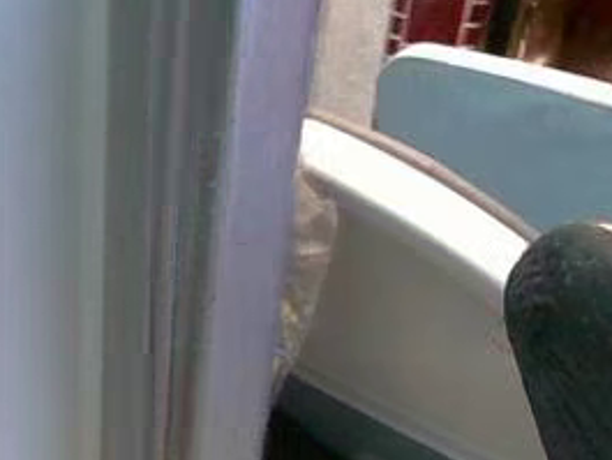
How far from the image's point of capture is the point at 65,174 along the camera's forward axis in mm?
195

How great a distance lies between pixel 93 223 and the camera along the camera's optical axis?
7.87 inches

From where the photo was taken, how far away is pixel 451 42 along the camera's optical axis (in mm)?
869

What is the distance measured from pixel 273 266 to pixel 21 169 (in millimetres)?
59

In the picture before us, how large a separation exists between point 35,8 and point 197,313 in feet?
0.23

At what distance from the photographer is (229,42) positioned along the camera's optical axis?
17.3cm

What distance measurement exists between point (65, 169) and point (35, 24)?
32 millimetres

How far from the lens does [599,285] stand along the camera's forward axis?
0.09m

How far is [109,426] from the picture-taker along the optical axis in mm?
229

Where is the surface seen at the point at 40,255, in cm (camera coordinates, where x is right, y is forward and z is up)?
(-5.9, 20.4, -0.6)

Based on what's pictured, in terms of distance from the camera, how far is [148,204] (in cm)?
19.3

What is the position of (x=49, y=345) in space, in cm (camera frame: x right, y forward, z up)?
(-6.1, 21.6, -2.7)

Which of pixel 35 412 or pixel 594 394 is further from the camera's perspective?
pixel 35 412

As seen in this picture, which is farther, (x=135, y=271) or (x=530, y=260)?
(x=135, y=271)

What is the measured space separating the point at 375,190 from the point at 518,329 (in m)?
0.21

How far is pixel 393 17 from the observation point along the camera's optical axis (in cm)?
88.7

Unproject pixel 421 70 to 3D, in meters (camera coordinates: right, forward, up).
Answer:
(0.089, 0.769, 0.127)

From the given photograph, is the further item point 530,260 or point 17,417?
point 17,417

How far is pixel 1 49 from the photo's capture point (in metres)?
0.18

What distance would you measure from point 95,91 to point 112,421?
8.6 cm

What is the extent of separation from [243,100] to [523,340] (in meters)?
0.09
